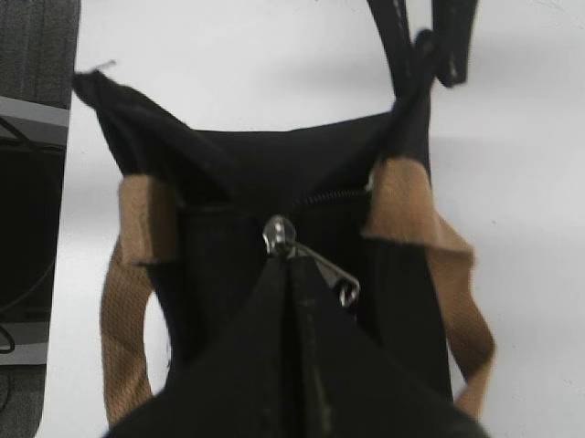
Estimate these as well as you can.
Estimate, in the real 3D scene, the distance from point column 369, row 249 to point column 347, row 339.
0.051 metres
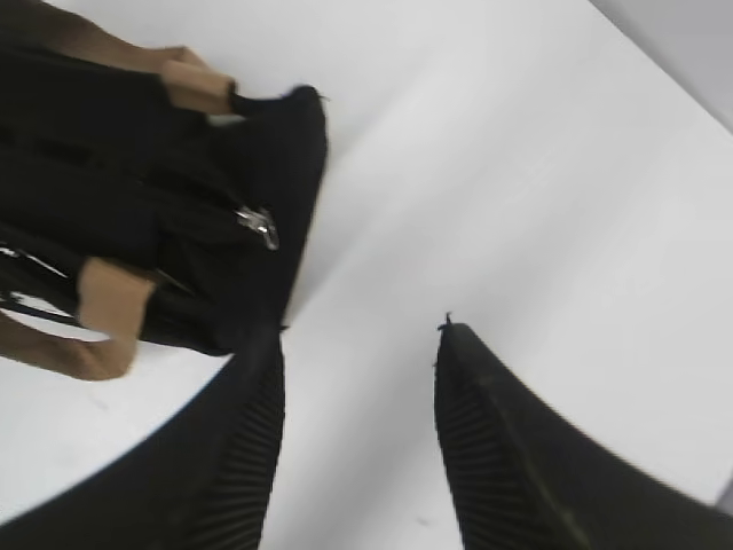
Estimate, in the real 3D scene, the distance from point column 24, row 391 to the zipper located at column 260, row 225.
0.200 metres
